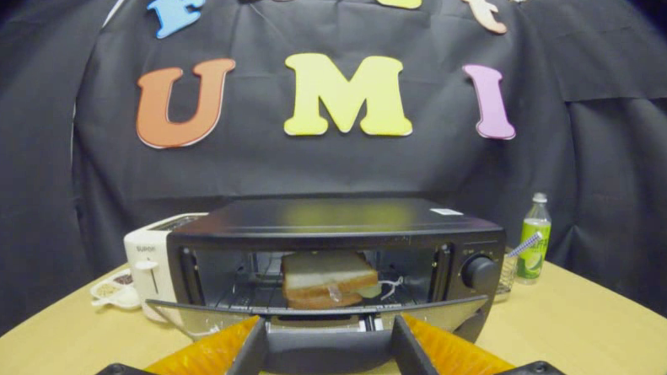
**Question:** Of the small dish at 114,294 and pixel 496,120, is the latter farther from the camera? Yes or no?
**Answer:** Yes.

**Question:** Which is closest to the camera between pixel 459,181 and the white pop-up toaster at 148,261?
**Answer:** The white pop-up toaster at 148,261 sits closer.

**Question:** What is the depth value of pixel 120,154? Roughly is fine.
**Answer:** Roughly 659 millimetres from the viewpoint.

**Question:** How far does the camera sit from pixel 329,88? Roughly is fine.
**Answer:** It's 754 millimetres away.

**Question:** Taking depth into account, what's the distance between the small dish at 114,294 and the white pop-up toaster at 148,261? Roughly is fine.
**Answer:** About 163 millimetres, straight-line.

